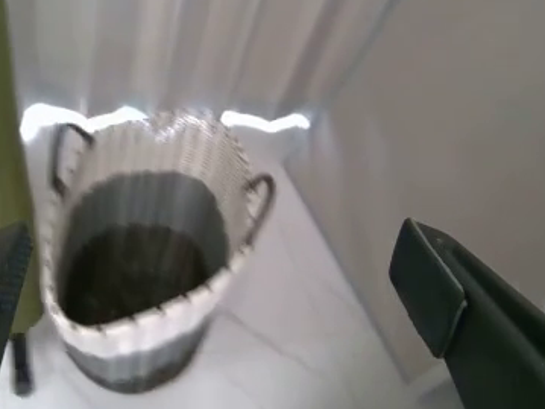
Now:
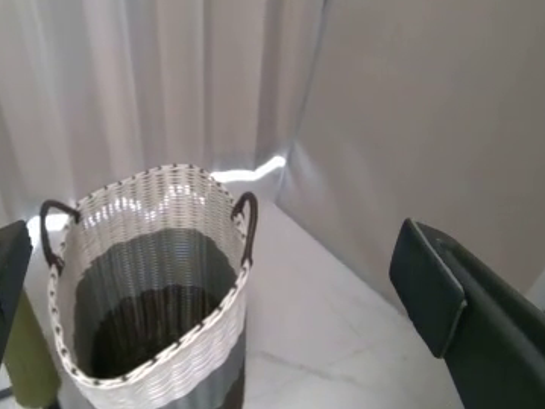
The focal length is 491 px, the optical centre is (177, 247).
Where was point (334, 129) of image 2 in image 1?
[367, 115]
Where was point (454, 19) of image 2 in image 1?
[531, 51]
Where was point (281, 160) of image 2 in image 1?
[303, 121]
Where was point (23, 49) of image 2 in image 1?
out of view
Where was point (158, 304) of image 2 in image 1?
[143, 240]
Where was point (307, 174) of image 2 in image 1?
[324, 146]
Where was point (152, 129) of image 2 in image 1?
[186, 53]
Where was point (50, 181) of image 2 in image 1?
[65, 75]
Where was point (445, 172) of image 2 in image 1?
[458, 199]
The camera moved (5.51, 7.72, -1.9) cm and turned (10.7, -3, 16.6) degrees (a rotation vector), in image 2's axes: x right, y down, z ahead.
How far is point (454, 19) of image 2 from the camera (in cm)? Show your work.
Same point in image 1: (531, 51)
Lens distortion: too large to triangulate
Depth by eye ≈ 99.5 cm
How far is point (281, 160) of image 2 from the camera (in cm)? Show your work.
Same point in image 1: (303, 121)
Lens distortion: small
Without the rotation = (303, 121) rotated by (-10.7, 3, -16.6) degrees = (298, 180)
Disparity in y = 180 − 160 = 20 px
Pixels from centre = 180 − 247 = -67 px
Depth = (focal length × move down − pixels from centre × move ahead) ÷ disparity = (491 × 7.72 − (-67) × (-1.9)) ÷ 20 = (3790.52 − 127.3) ÷ 20 = 3663.22 ÷ 20 = 183.2 cm
